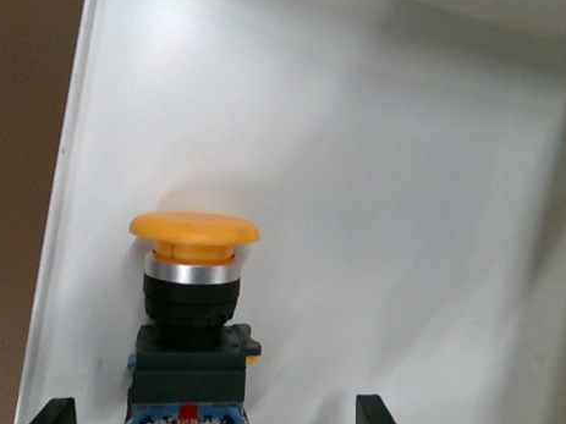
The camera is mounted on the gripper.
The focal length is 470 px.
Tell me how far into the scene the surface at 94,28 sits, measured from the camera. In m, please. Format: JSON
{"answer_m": 0.145}
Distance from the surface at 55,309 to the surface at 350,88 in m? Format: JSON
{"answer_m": 0.124}
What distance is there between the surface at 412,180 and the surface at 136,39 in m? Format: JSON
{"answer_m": 0.106}
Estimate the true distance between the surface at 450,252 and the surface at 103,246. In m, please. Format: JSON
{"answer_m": 0.124}
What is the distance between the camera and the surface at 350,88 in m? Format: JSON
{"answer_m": 0.168}
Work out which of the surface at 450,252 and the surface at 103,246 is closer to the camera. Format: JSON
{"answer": "surface at 103,246"}
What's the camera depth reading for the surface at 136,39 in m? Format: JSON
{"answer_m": 0.149}
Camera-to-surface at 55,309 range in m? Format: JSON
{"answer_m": 0.146}
